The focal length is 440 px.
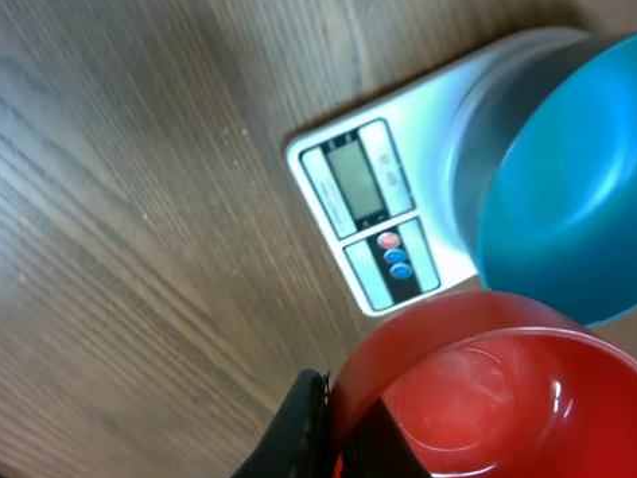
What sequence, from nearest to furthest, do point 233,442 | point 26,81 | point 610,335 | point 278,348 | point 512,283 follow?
point 26,81 < point 512,283 < point 278,348 < point 233,442 < point 610,335

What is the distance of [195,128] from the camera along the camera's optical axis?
0.827ft

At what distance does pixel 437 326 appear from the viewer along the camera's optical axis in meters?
0.080

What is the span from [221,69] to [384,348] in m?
0.205

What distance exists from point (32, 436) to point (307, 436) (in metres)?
0.361

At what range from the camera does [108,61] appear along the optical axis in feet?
0.746

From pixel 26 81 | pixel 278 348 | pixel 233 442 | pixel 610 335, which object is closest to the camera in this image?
pixel 26 81

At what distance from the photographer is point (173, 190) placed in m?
0.267

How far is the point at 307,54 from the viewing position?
24.5 centimetres

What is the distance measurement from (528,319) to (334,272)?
0.810 feet

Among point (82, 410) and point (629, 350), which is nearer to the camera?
point (82, 410)

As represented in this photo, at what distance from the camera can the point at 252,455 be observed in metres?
0.061

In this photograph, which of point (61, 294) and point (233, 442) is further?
point (233, 442)

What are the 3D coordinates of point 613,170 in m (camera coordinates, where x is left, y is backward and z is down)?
(-0.195, -0.276, -0.045)

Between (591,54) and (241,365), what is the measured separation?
0.983ft

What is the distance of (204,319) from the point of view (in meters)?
0.317

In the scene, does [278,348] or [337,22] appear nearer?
[337,22]

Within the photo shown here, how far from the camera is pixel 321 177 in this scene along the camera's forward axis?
265 mm

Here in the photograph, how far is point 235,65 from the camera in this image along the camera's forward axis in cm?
24.0

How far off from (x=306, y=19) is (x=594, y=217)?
0.742 feet

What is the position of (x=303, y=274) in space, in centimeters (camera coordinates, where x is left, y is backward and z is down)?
(1.0, -31.7, 2.5)

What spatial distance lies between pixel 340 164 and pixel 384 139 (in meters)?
0.030

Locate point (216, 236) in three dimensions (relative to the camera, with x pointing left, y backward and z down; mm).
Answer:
(66, -288, -2)
